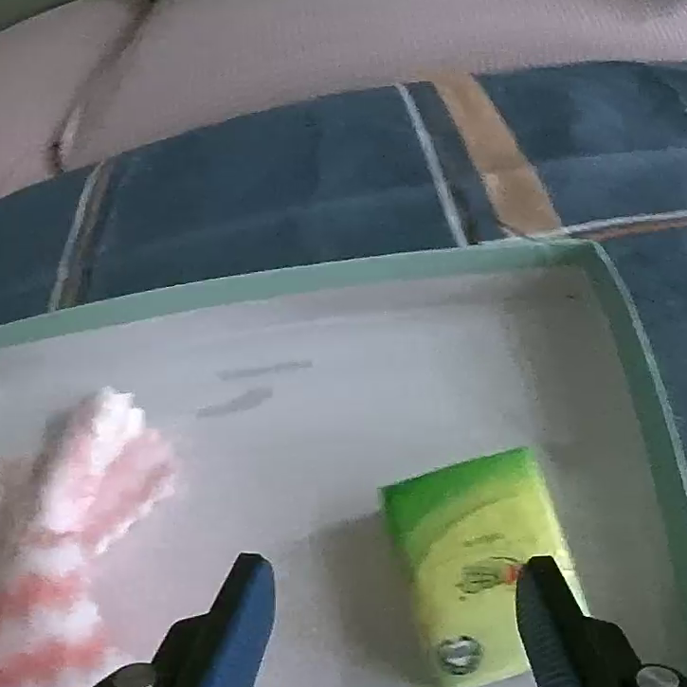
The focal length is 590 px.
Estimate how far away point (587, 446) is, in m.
0.190
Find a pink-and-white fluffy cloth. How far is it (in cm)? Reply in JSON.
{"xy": [65, 515], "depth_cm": 16.5}
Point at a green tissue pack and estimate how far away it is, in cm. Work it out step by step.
Location: (474, 560)
Opposite edges: (411, 593), (566, 545)
Size in the image = √((566 - 411)² + (593 - 545)²) = 162 px
True size ≈ 4.5 cm
Distance = focal length · true size / size in the image = 590 · 4.5 / 162 = 16.4 cm
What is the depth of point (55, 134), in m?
0.420
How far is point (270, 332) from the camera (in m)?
0.228
